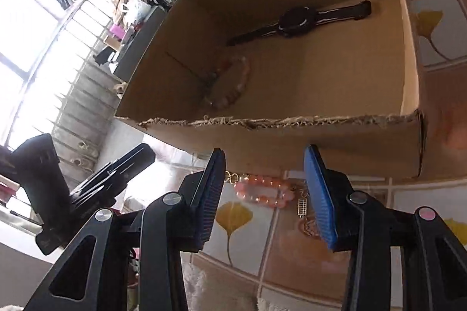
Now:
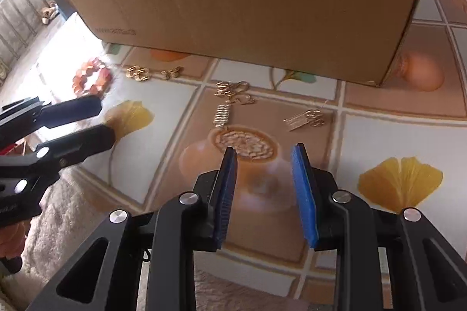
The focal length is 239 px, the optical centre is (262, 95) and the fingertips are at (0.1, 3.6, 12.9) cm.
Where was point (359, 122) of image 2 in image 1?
[405, 196]
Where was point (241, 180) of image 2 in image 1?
[322, 254]
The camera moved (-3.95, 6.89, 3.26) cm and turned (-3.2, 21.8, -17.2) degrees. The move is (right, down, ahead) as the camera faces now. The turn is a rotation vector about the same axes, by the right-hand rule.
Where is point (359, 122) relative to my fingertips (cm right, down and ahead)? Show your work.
In image 1: (405, 196)
Lens distortion: too large to triangulate
Depth by eye ≈ 13.9 cm
Right of the camera ≈ 6.0 cm
Down from the camera ≈ 1.7 cm
From the fingertips = (right, down, depth) - fingertips = (6.0, 1.7, 13.9) - (0.1, 3.6, 12.9) = (5.9, -1.9, 1.0) cm
Between the fingers? no
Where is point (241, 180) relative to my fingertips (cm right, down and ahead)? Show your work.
In image 1: (322, 254)
Lens distortion: large, but it mostly cancels out here
With the camera's turn undone = (322, 254) rotated by (3.2, -21.8, 17.2) degrees = (184, 234)
Shift in x = 184 - 241 = -57 px
Pixels from centre = 184 - 262 = -78 px
Depth = (focal length × move right - pixels from centre × move ahead) / shift = (239 × (-3.95) - (-78) × 3.26) / (-57) = (-944.05 - (-254.28)) / (-57) = -689.77 / (-57) = 12.1 cm
Right of the camera ≈ -1.1 cm
Down from the camera ≈ 4.5 cm
From the fingertips = (right, down, depth) - fingertips = (-1.1, 4.5, 12.1) - (0.1, 3.6, 12.9) = (-1.2, 0.9, -0.8) cm
Between the fingers? yes
